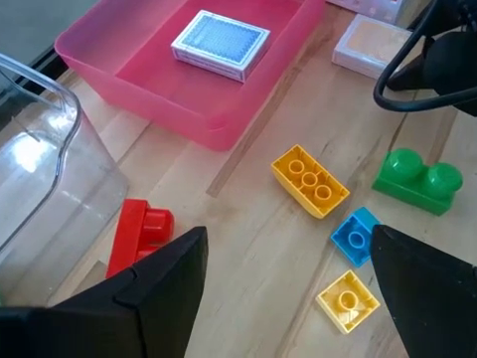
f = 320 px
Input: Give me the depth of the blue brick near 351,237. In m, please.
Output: 0.249 m.
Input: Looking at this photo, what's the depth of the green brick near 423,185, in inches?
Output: 10.3 in.
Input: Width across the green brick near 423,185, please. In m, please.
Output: 0.034 m.
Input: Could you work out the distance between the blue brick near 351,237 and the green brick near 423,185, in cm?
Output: 7.6 cm.
